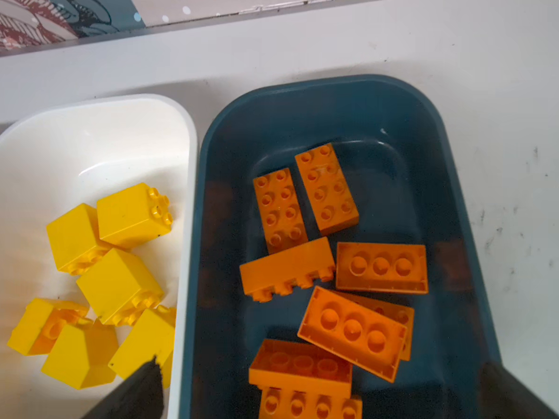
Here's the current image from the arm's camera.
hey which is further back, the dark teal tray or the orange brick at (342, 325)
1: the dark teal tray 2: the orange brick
1
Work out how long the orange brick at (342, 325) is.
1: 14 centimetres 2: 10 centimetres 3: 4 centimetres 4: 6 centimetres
4
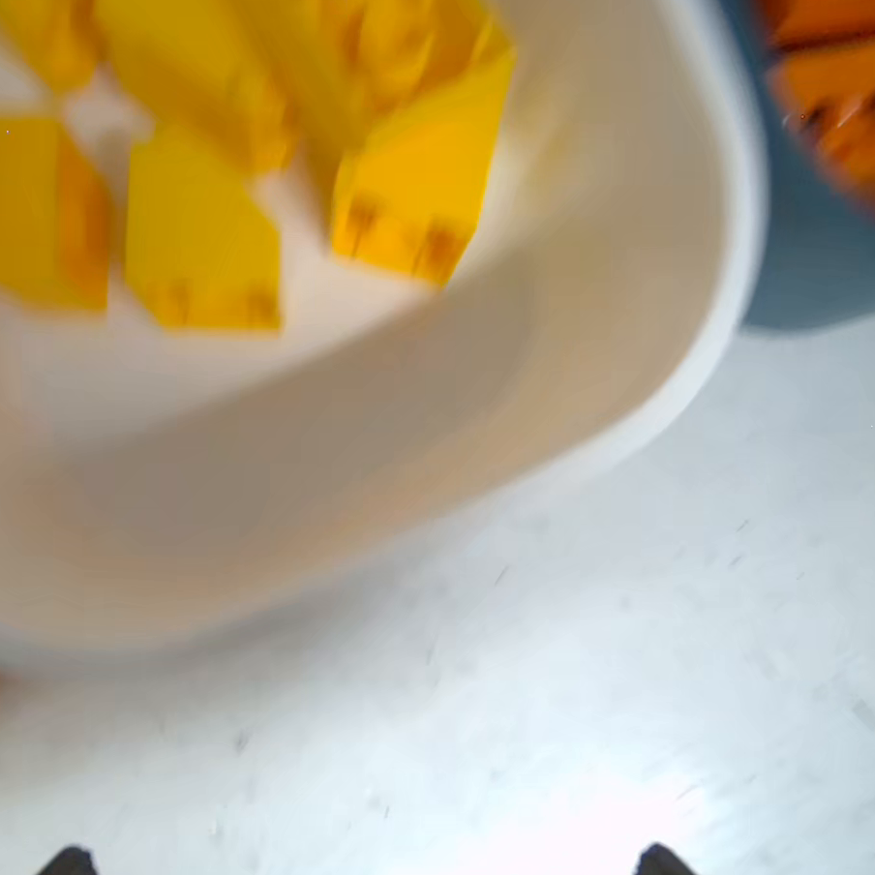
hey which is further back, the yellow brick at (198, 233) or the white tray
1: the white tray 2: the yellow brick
1
